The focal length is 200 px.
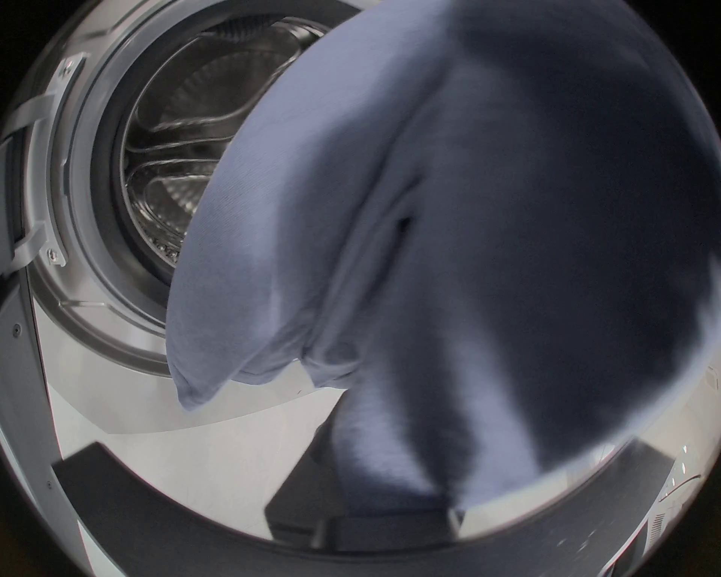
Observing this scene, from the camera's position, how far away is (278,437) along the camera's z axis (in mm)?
350

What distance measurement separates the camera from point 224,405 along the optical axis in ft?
0.868

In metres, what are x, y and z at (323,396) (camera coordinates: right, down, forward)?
(-0.101, 0.303, 0.497)

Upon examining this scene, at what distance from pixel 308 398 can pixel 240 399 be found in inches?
8.75

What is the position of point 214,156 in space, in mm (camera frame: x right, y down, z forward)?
(-259, -233, 254)

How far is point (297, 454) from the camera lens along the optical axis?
13.42 inches

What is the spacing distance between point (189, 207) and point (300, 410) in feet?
1.688

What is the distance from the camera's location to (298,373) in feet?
1.059

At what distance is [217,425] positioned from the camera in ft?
0.967

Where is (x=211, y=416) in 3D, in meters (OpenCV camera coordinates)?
(-0.273, 0.236, 0.262)

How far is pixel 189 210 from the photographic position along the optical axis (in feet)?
0.911

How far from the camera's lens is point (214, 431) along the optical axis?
11.08 inches

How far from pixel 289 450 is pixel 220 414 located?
0.174 meters

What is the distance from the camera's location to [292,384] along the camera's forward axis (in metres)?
0.347

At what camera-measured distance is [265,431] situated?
13.61 inches
